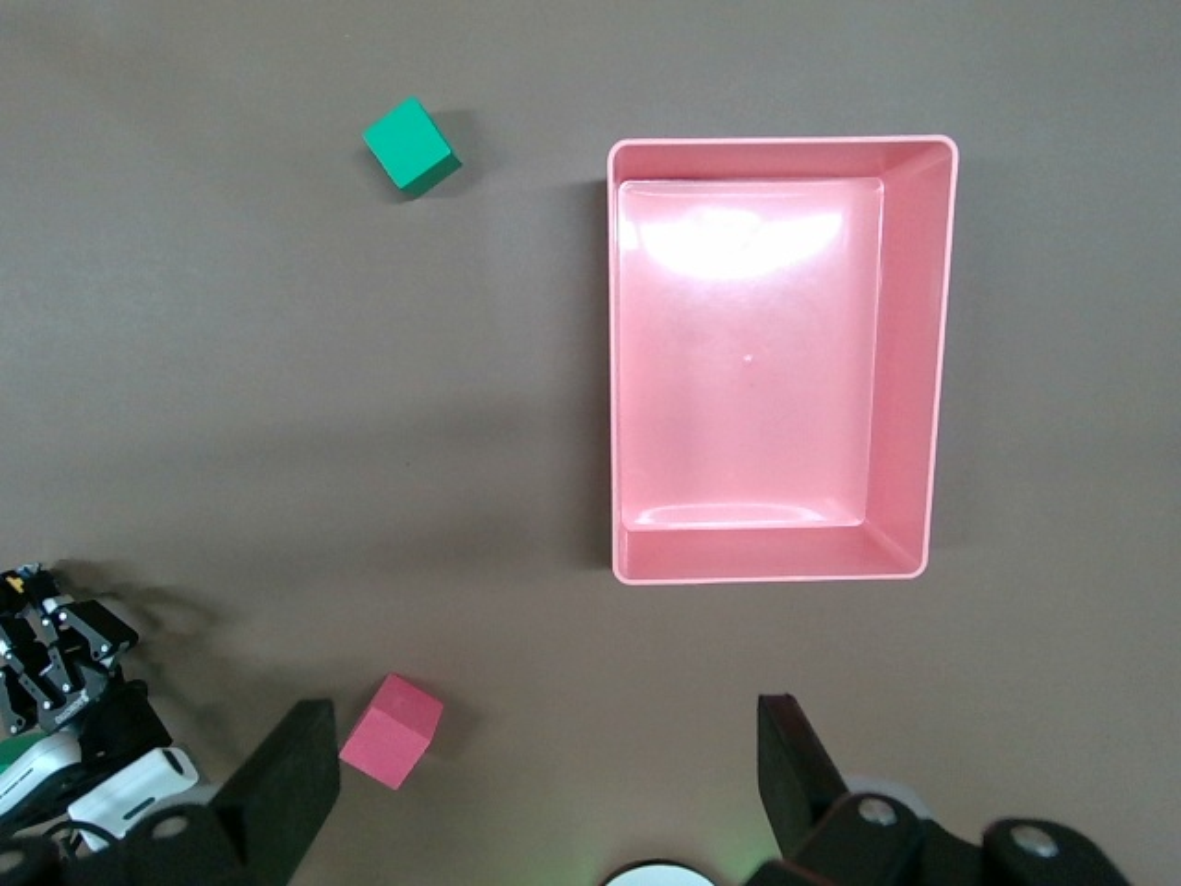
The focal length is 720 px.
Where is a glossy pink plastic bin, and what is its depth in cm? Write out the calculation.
Position in the image: (923, 370)
Endpoints: (781, 140), (785, 581)
Apparent span = sqrt((785 - 781)^2 + (581 - 140)^2) = 441 px
True span ≈ 32.1 cm
Depth = focal length * true span / apparent span = 720 * 32.1 / 441 = 52.4 cm
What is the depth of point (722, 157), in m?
0.51
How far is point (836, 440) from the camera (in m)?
0.62
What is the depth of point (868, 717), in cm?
67.7
